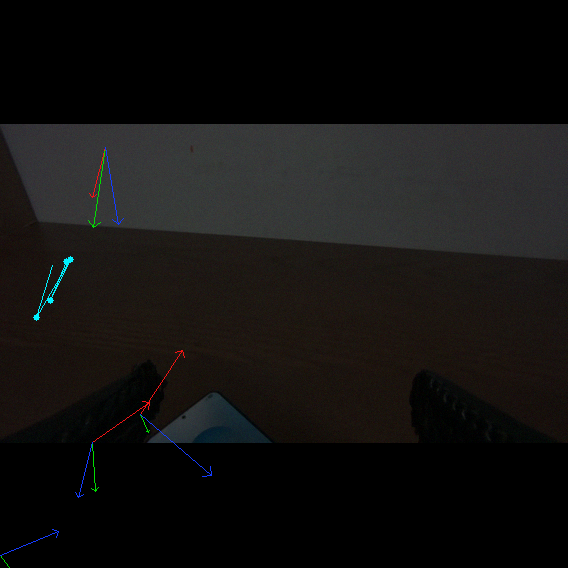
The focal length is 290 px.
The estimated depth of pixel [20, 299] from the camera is 0.390 meters.
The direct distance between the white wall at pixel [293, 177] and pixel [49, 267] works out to 0.448 meters.
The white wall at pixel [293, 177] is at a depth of 0.555 meters.
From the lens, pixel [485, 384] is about 0.314 meters away.
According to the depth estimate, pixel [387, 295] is 0.456 meters from the camera.
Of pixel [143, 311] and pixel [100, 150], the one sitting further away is pixel [100, 150].
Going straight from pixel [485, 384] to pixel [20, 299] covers 0.593 meters.
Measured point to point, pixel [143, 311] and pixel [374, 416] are 0.310 meters apart.
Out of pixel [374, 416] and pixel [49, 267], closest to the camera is pixel [374, 416].
